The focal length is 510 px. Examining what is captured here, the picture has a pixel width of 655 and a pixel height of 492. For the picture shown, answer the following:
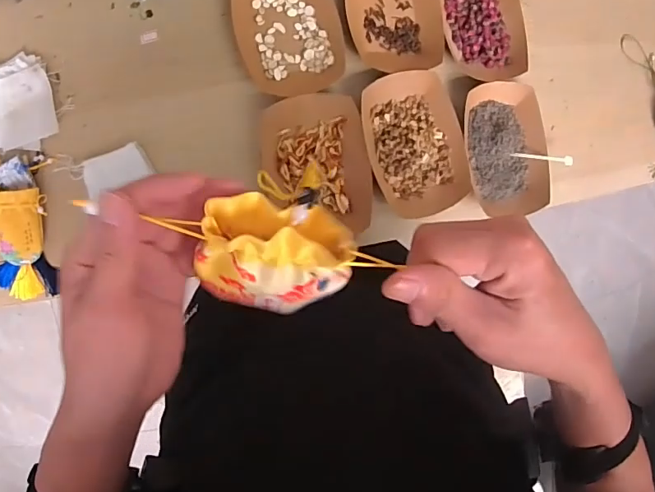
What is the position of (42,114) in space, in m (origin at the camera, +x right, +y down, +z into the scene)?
(-0.337, -0.157, 0.521)

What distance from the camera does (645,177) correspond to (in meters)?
0.71

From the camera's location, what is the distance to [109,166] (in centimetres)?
55.2

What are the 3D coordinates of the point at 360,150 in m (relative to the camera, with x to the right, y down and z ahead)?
(0.040, -0.111, 0.590)

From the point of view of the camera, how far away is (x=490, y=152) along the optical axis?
2.042 feet

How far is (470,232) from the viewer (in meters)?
0.23

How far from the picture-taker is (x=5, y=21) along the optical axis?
52.0 centimetres

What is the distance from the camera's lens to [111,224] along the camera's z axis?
20.2cm

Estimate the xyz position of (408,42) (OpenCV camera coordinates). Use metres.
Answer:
(0.111, -0.258, 0.610)

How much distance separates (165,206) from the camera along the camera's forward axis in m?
0.22

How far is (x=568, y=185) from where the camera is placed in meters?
0.68

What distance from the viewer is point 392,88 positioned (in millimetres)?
604

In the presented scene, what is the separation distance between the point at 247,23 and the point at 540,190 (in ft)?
1.41
